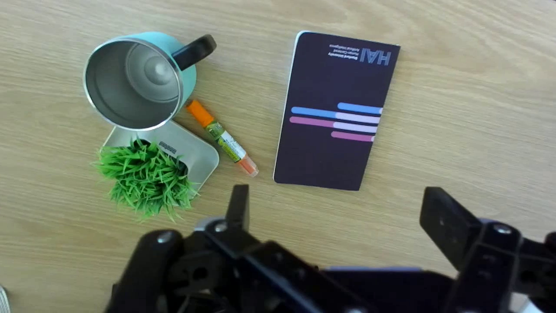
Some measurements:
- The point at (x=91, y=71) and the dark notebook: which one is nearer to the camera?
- the point at (x=91, y=71)
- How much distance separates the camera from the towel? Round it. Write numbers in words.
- not in this picture
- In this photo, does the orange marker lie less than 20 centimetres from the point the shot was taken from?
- nope
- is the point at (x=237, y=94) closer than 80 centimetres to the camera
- yep
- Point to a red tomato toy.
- red tomato toy not visible
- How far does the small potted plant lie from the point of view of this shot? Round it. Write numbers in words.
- thirty-seven centimetres
